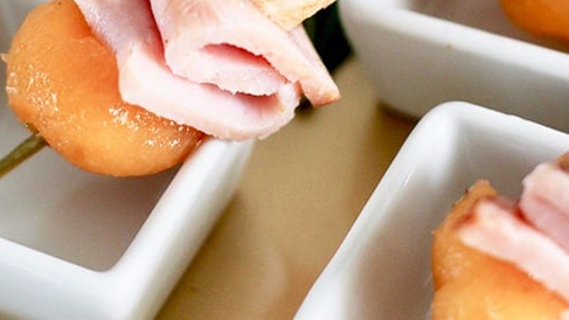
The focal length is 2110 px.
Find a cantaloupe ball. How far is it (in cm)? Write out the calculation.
Position in the image: (85, 97)
Endpoints: (18, 29), (158, 172)
Apparent span = √((158 - 18)² + (172 - 29)²) = 200 px
Actual span ≈ 2.7 cm
Depth = focal length · actual span / apparent span = 2110 · 2.7 / 200 = 28.5 cm
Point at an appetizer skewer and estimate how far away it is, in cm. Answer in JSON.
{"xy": [210, 2], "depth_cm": 27.5}
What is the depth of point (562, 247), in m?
0.263
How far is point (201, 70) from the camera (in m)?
0.278
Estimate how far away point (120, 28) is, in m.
0.282
